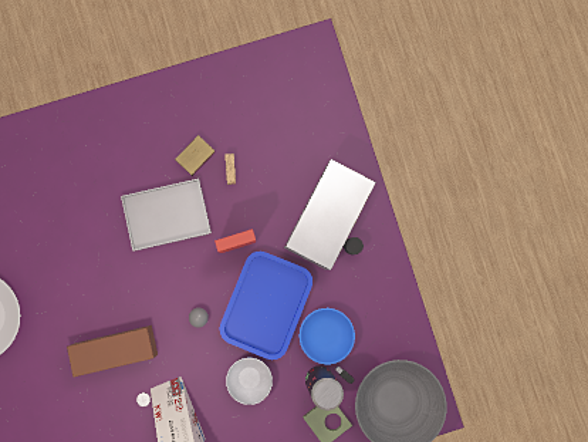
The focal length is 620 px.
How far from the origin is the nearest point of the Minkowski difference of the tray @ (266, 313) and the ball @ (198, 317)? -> 24 mm
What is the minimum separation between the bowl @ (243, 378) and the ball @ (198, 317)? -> 88 mm
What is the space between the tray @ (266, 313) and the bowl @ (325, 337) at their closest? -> 8 mm
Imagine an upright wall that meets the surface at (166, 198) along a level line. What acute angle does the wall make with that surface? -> 90 degrees
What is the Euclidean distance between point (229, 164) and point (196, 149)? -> 68 mm
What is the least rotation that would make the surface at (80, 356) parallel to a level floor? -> 0 degrees
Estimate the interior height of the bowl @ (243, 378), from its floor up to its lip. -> 33 mm
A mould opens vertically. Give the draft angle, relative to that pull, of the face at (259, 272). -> 90 degrees
